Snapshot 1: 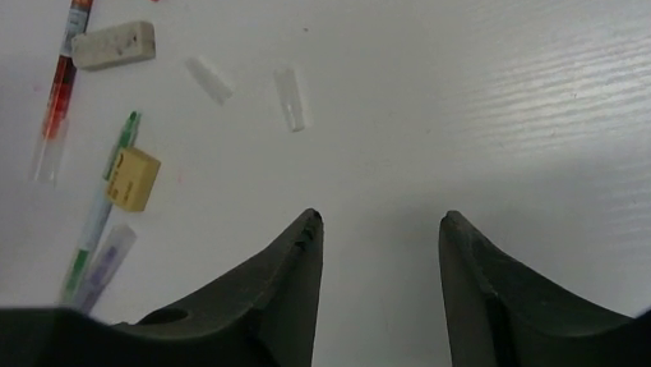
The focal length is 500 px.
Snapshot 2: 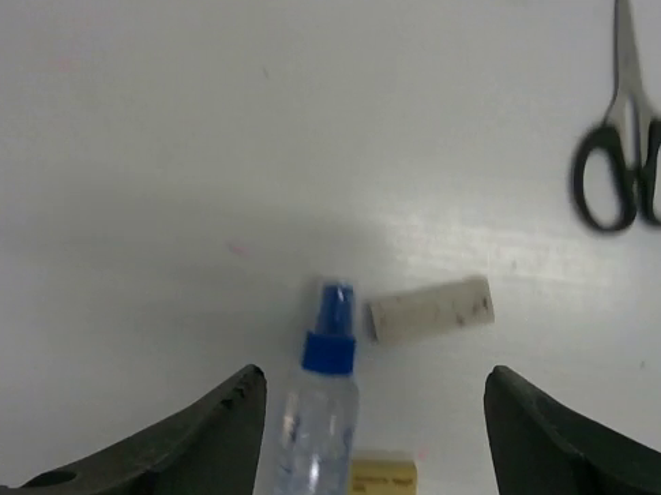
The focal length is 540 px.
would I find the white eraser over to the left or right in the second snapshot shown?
Right

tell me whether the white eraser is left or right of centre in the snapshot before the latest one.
Left

